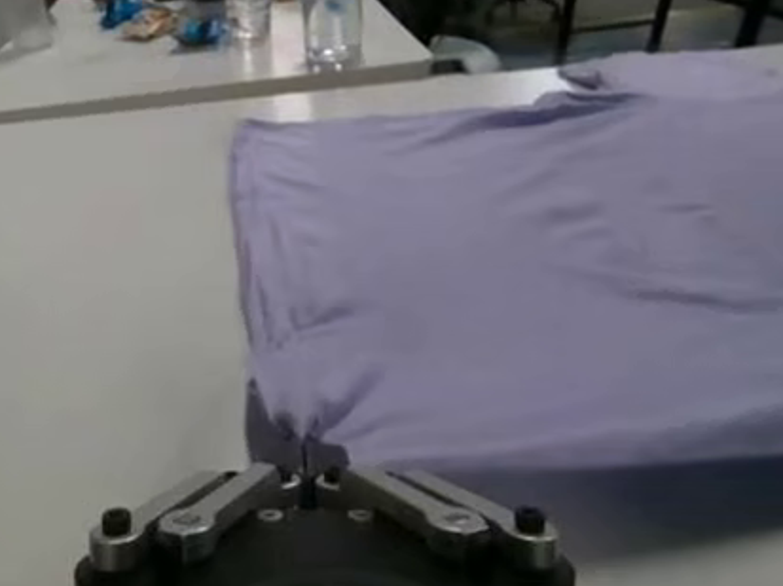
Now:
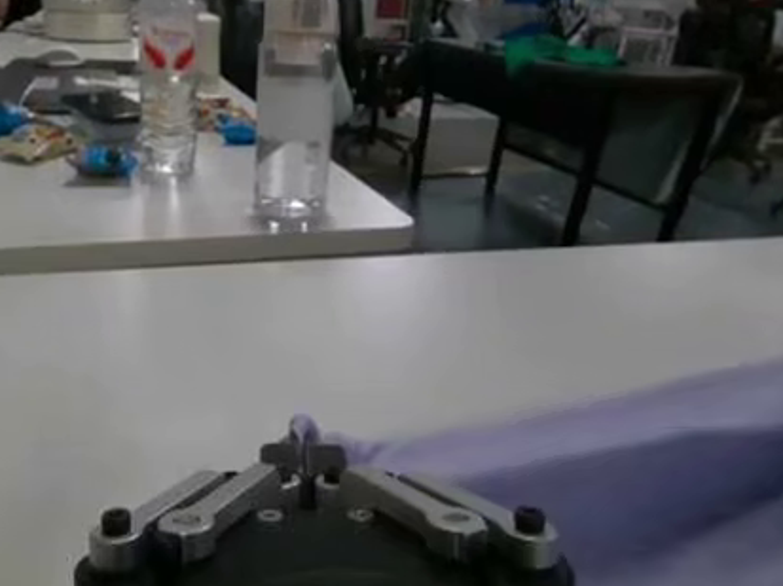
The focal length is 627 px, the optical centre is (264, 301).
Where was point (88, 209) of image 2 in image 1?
[186, 68]
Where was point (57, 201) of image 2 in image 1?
[165, 65]
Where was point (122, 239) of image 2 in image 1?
[201, 86]
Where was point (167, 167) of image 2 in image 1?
[249, 33]
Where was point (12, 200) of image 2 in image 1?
[131, 67]
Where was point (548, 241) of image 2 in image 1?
hidden
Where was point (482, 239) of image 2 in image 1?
hidden
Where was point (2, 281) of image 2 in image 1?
[120, 115]
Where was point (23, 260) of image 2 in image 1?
[136, 105]
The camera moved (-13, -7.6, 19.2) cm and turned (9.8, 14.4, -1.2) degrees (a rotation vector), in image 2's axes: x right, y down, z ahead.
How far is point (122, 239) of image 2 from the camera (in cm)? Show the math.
In image 1: (201, 86)
Lens distortion: small
Corrected for the turn = (201, 86) rotated by (-9.8, -14.4, 1.2) degrees = (44, 189)
Parallax in x = 44 − 122 = -78 px
Pixels from centre = 44 − 264 = -220 px
Depth = (focal length × move right − pixels from centre × move ahead) ÷ parallax = (627 × (-13) − (-220) × 19.2) ÷ (-78) = (-8151 − (-4224)) ÷ (-78) = -3927 ÷ (-78) = 50.3 cm
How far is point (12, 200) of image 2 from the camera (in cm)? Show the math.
In image 1: (131, 67)
Lens distortion: small
Corrected for the turn = (131, 67) rotated by (-9.8, -14.4, 1.2) degrees = (-31, 164)
Parallax in x = -31 − 12 = -43 px
Pixels from centre = -31 − 264 = -295 px
Depth = (focal length × move right − pixels from centre × move ahead) ÷ parallax = (627 × (-13) − (-295) × 19.2) ÷ (-43) = (-8151 − (-5664)) ÷ (-43) = -2487 ÷ (-43) = 57.8 cm
